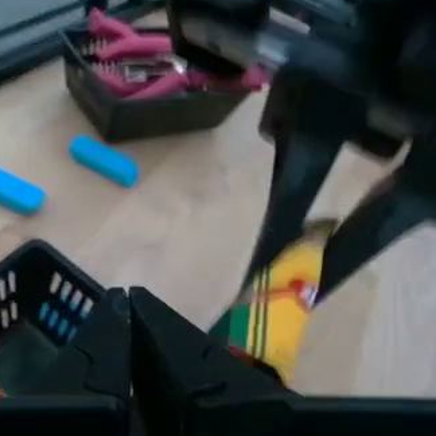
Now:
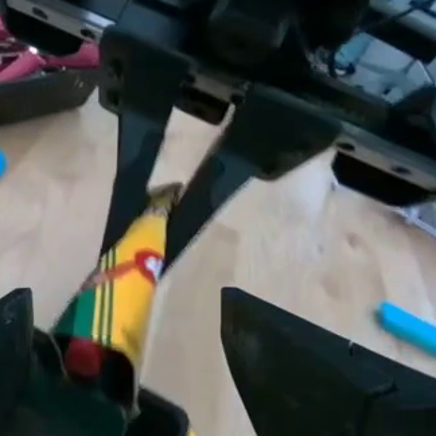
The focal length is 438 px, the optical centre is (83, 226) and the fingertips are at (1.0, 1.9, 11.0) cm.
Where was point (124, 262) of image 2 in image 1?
[278, 286]
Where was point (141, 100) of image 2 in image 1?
[310, 132]
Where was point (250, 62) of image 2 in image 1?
out of view
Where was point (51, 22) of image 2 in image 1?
[224, 55]
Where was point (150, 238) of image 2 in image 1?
[305, 268]
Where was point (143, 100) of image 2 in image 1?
[312, 133]
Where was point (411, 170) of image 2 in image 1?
out of view
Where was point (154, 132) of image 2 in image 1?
[319, 165]
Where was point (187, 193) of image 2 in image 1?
[343, 229]
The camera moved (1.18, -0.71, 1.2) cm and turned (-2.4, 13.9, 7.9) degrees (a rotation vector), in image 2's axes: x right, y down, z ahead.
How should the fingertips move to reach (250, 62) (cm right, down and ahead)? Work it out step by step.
Match in image 1: out of view, so can't triangulate
Estimated depth ≈ 14.3 cm
Right of the camera = (x − centre x) × depth / focal length = (250 − 83) × 14.3 / 438 = 5.5 cm
Down from the camera = (y − centre y) × depth / focal length = (62 − 226) × 14.3 / 438 = -5.4 cm
From the fingertips = (right, down, depth) − fingertips = (5.5, -5.4, 14.3) − (1.0, 1.9, 11.0) = (4.5, -7.3, 3.3) cm
Between the fingers? no
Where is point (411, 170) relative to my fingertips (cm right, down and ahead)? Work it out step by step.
Match in image 1: out of view, so can't triangulate
Estimated depth ≈ 14.9 cm
Right of the camera ≈ 11.3 cm
Down from the camera ≈ -2.0 cm
From the fingertips = (right, down, depth) − fingertips = (11.3, -2.0, 14.9) − (1.0, 1.9, 11.0) = (10.3, -3.9, 3.9) cm
Between the fingers? no
